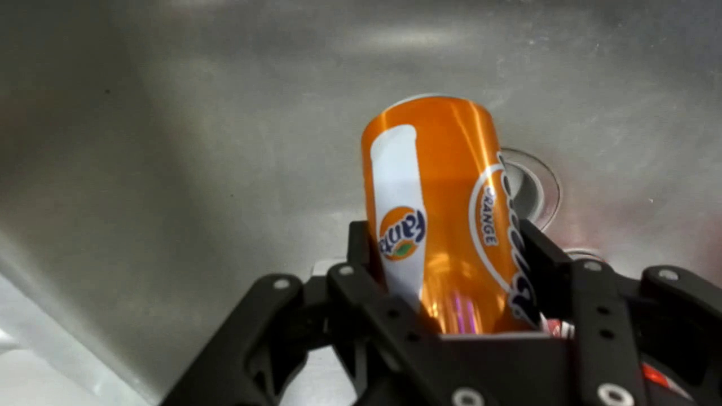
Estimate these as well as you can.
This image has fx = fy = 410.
camera depth of pixel (40, 221) (mm): 127
camera depth of the orange can at pixel (447, 185) (mm): 139
camera depth of pixel (110, 98) (mm): 158
camera depth of pixel (613, 188) (mm): 269
camera depth of pixel (219, 210) (mm): 254
camera depth of pixel (249, 26) (mm): 188
distance from camera to pixel (193, 119) (mm): 212
camera depth of pixel (305, 84) (mm): 211
